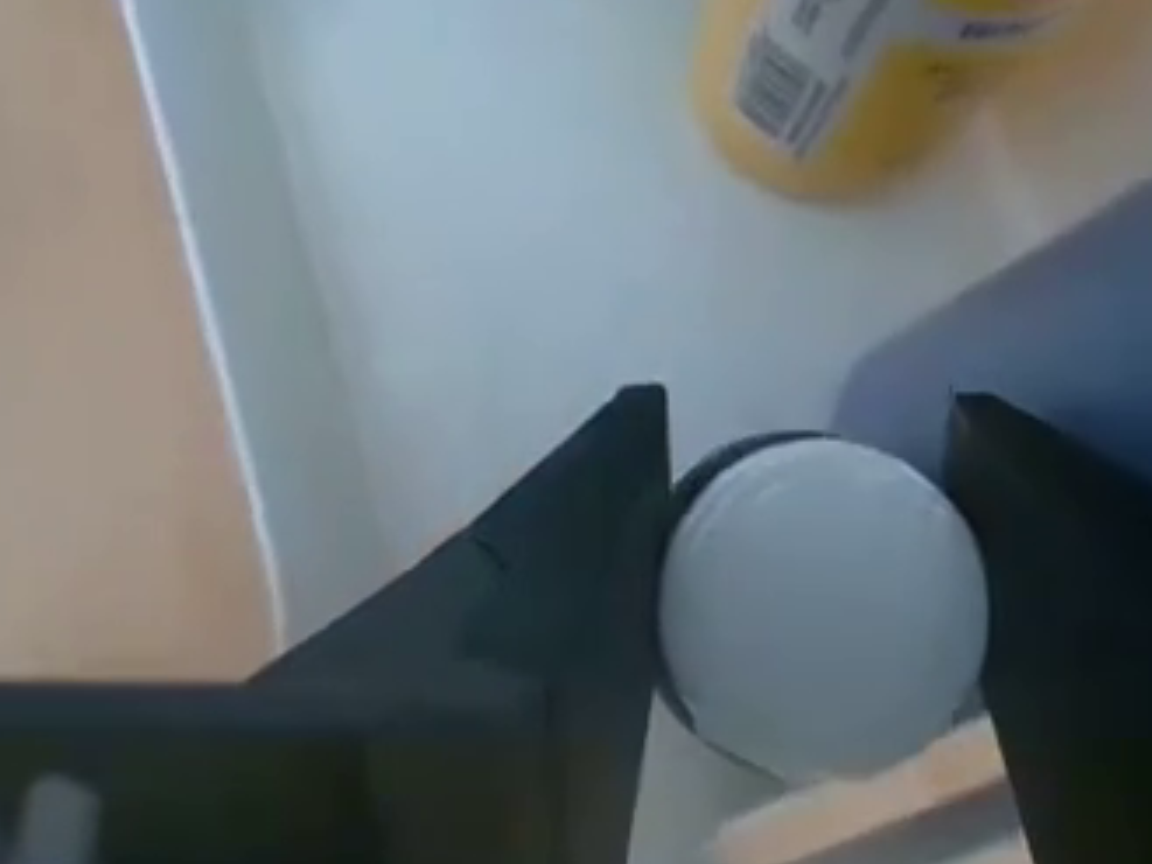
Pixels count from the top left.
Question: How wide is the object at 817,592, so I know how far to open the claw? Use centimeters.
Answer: Close to 2.6 cm.

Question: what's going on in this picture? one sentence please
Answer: a dark gripper has its two jaws around something with a round, pale top, above a white tray with a yellow container in it.

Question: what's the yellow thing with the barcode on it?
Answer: it looks like a yellow bottle or tub with a white label.

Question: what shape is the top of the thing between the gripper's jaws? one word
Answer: round

